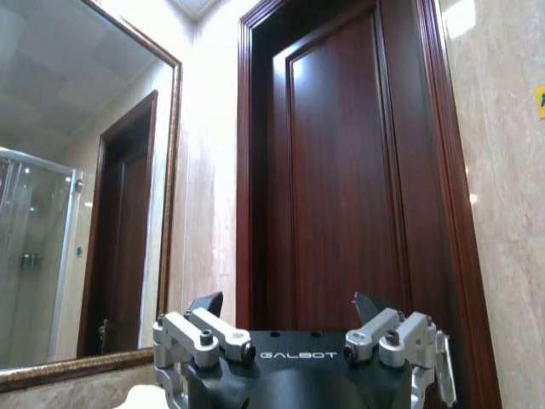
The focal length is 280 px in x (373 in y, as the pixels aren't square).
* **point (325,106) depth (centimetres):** 107.8
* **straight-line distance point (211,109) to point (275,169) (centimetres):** 41.7
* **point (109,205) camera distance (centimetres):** 158.1
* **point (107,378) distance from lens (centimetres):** 98.4
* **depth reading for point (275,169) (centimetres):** 117.4
